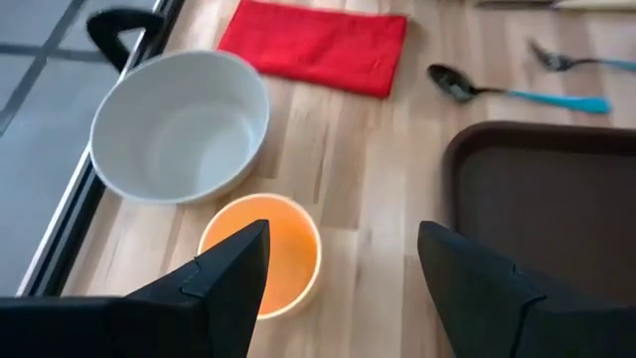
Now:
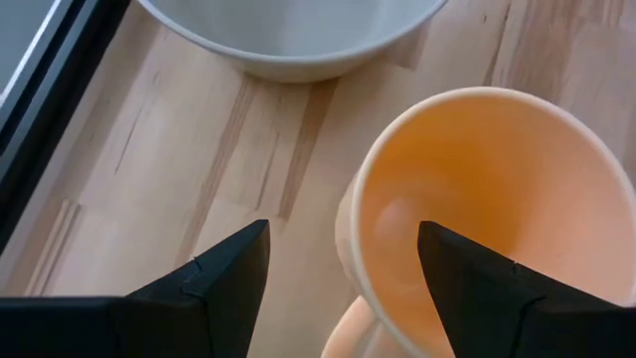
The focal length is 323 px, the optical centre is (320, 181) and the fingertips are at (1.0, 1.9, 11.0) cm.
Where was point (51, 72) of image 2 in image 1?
[68, 226]
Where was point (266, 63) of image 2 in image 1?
[187, 200]
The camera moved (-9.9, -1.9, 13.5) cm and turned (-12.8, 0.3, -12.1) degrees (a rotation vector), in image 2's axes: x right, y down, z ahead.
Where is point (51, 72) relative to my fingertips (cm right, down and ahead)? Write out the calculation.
Same point in image 1: (68, 226)
Lens distortion: small
Corrected for the turn = (68, 226) rotated by (12.8, -0.3, 12.1) degrees = (66, 99)
Disparity in y = 99 − 72 = 27 px
Pixels from centre = 99 − 181 = -82 px
Depth = (focal length × move down − pixels from centre × move ahead) / disparity = (323 × (-1.9) − (-82) × 13.5) / 27 = (-613.7 − (-1107)) / 27 = 493.3 / 27 = 18.3 cm
Right of the camera ≈ -15.5 cm
Down from the camera ≈ -6.4 cm
Offset = (right, down, depth) − fingertips = (-15.5, -6.4, 18.3) − (1.0, 1.9, 11.0) = (-16.5, -8.3, 7.3) cm
Between the fingers? no
